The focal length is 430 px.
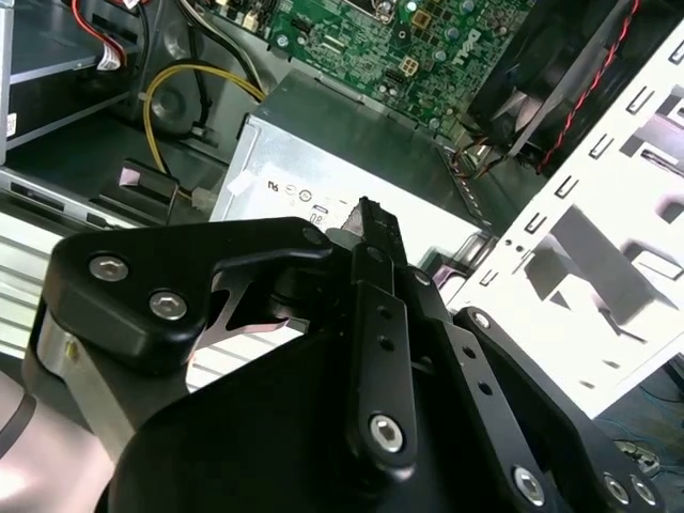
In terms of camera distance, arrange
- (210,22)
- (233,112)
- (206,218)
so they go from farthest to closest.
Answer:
(233,112)
(210,22)
(206,218)

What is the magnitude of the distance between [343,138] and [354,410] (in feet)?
0.64

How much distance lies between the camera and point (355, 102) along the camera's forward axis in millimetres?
334

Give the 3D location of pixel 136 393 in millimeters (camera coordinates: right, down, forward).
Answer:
(-33, 23, 68)

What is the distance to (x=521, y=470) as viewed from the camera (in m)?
0.07

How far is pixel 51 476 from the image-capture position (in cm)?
37.8

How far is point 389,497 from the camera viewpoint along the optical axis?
63 mm

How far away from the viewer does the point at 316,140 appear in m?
0.21

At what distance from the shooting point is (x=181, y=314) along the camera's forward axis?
7.3 centimetres

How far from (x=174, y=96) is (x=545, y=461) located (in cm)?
35.2

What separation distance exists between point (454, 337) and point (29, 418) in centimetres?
45.5

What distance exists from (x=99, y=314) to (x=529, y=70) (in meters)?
0.23

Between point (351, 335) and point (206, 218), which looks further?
point (206, 218)

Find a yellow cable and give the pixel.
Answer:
(155, 81)

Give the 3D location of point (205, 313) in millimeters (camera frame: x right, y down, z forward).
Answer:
(-24, 11, 76)

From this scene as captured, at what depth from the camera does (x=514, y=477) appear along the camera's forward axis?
0.212ft

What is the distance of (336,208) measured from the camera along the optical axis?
22.3cm

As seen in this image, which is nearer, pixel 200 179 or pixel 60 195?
pixel 60 195
